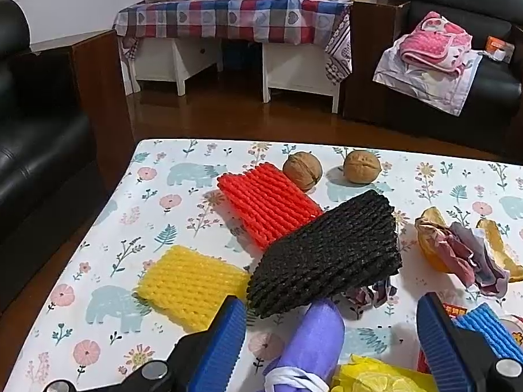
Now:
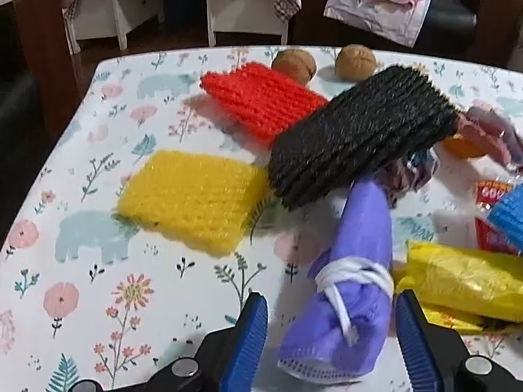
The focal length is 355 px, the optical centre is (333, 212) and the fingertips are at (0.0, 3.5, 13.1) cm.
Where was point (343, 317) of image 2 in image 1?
out of view
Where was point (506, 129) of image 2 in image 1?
[477, 250]
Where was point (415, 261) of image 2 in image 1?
[346, 376]
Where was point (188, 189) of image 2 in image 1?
[189, 287]
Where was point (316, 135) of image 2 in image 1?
[288, 259]
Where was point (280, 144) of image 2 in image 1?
[266, 257]
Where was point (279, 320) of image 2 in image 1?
out of view
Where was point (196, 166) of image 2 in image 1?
[198, 267]
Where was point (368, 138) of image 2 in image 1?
[320, 272]
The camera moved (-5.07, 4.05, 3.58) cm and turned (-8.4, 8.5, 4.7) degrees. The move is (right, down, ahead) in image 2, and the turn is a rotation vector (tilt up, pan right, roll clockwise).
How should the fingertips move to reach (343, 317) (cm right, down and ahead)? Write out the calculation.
Same point in image 1: out of view, so can't triangulate
Depth by eye: about 12.7 cm
Right of the camera = (x - centre x) * depth / focal length = (343 - 333) * 12.7 / 355 = 0.4 cm
Down from the camera = (y - centre y) * depth / focal length = (317 - 212) * 12.7 / 355 = 3.8 cm
Offset = (right, down, depth) - fingertips = (0.4, 3.8, 12.7) - (0.0, 3.5, 13.1) = (0.4, 0.3, -0.4) cm
Is that point where the fingertips would close? yes
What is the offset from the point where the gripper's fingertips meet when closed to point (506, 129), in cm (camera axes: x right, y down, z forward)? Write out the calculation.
Same point in image 1: (477, 250)
Lens distortion: too large to triangulate
Depth by eye: about 21.8 cm
Right of the camera: about 11.8 cm
Down from the camera: about -5.7 cm
Offset = (right, down, depth) - fingertips = (11.8, -5.7, 21.8) - (0.0, 3.5, 13.1) = (11.8, -9.2, 8.7) cm
Is that point where the fingertips would close? no
